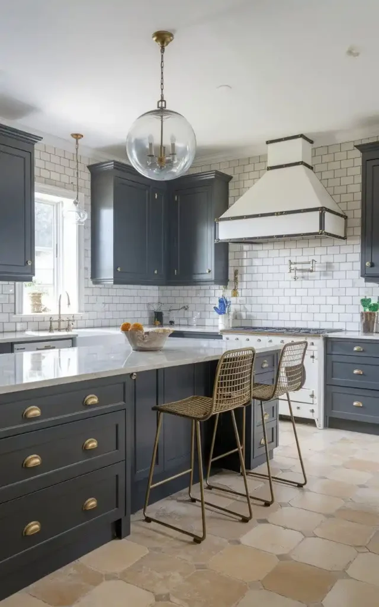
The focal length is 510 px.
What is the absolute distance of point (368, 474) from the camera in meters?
3.76

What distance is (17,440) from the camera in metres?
2.16

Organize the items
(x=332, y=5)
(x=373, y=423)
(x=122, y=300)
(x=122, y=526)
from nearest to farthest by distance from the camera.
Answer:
(x=122, y=526) < (x=332, y=5) < (x=373, y=423) < (x=122, y=300)

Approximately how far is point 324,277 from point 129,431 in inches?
145

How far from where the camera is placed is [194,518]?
294cm

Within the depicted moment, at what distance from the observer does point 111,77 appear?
422 centimetres

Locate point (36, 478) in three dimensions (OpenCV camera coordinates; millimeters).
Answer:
(-667, 763, 2240)

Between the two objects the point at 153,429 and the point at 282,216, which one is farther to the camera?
the point at 282,216

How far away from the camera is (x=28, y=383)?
2164mm

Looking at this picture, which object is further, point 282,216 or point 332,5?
point 282,216

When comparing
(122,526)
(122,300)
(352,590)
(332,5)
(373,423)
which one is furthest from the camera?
(122,300)

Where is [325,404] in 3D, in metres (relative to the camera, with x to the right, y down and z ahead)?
(1.35, 1.00, 5.11)

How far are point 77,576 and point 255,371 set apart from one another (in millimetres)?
1840

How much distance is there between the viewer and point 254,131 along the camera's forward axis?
557 cm

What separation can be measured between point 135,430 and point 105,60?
2.78 m

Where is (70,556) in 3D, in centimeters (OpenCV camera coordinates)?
(-57, 120, 244)

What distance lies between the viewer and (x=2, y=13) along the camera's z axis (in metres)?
3.29

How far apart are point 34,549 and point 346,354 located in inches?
141

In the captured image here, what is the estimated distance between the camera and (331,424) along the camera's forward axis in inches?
204

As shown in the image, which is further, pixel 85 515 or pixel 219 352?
pixel 219 352

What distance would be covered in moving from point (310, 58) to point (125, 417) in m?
2.99

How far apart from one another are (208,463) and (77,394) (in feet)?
4.74

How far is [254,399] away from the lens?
10.8 ft
